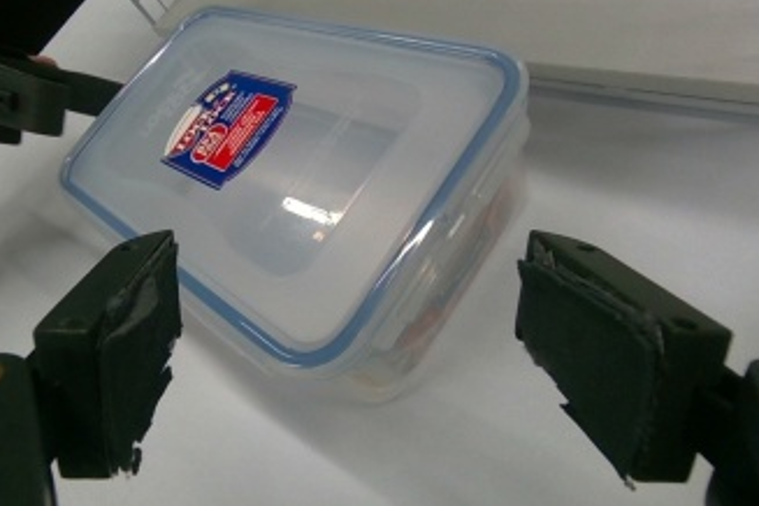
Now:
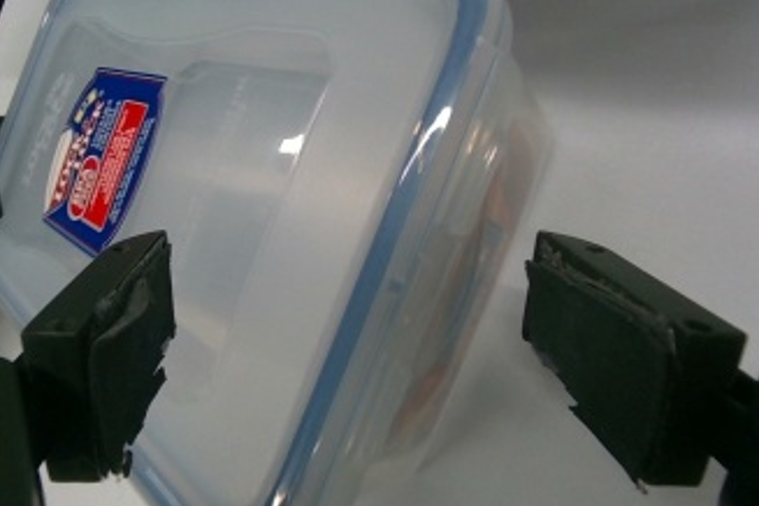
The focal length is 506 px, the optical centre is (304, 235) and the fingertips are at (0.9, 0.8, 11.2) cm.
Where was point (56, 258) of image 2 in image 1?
[172, 189]
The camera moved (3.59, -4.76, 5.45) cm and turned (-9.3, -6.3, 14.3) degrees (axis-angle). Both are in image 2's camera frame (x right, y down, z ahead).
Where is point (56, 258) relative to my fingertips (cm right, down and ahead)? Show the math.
In image 1: (172, 189)
Lens distortion: small
Corrected for the turn = (172, 189) rotated by (9.3, 6.3, -14.3) degrees = (210, 135)
Disparity in x = 210 - 56 = 154 px
Pixels from centre = 210 - 304 = -94 px
Depth = (focal length * move right - pixels from centre * move ahead) / disparity = (506 * 3.59 - (-94) * 5.45) / 154 = (1816.54 - (-512.3)) / 154 = 2328.84 / 154 = 15.1 cm
Right of the camera = (x - centre x) * depth / focal length = (56 - 304) * 15.1 / 506 = -7.4 cm
Down from the camera = (y - centre y) * depth / focal length = (258 - 235) * 15.1 / 506 = 0.7 cm
From the fingertips = (right, down, depth) - fingertips = (-7.4, 0.7, 15.1) - (0.9, 0.8, 11.2) = (-8.3, -0.1, 3.9) cm
Between the fingers? no
